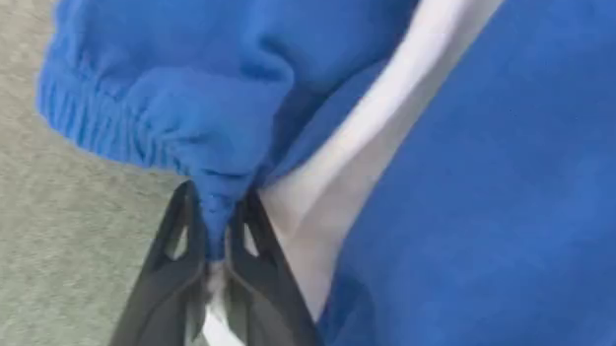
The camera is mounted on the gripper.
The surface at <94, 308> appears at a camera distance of 5.2 in.
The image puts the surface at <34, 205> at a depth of 5.2 in.
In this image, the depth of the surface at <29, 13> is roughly 5.3 in.
